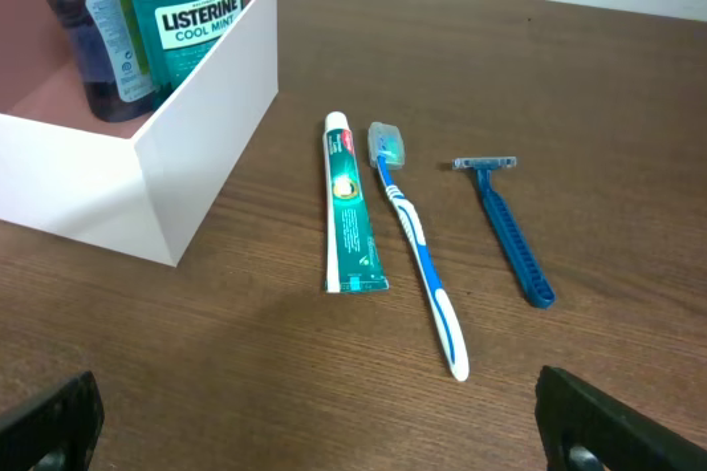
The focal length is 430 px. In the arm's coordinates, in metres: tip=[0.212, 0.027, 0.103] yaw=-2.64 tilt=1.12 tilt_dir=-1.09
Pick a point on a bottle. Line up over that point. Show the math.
Bottle: pixel (106, 44)
Going straight down, the gripper lands: below the image
Offset right in the image ~ -0.131 m
Offset up in the image ~ 0.239 m
Image right, in the arm's axes = (cos(yaw), sin(yaw)) = (cos(-2.64), sin(-2.64)) = (-0.877, -0.481)
Image up, in the arm's axes = (-sin(yaw), cos(yaw)) = (0.481, -0.877)
Move = offset right * image right + offset up * image up = -0.131 * (-0.877, -0.481) + 0.239 * (0.481, -0.877) = (0.230, -0.147) m
New position = tip + move = (0.212, 0.027) + (0.230, -0.147) = (0.442, -0.120) m
Length of the move = sqrt(0.230**2 + (-0.147)**2) = 0.273 m
Lined up before the move (within 0.02 m)? 0.273 >= 0.02, so no
